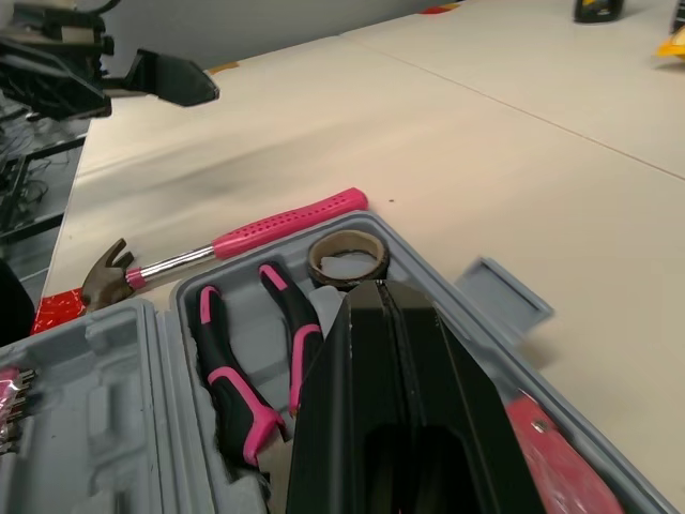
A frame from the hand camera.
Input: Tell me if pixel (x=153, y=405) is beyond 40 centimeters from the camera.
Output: No.
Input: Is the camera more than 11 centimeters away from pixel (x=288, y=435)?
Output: Yes.
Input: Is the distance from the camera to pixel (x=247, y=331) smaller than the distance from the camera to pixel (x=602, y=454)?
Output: No.
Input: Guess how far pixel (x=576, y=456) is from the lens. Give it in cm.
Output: The depth is 12.3 centimeters.
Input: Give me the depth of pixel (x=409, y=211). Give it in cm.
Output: 26.0 centimeters or so.
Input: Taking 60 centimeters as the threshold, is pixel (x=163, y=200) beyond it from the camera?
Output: No.
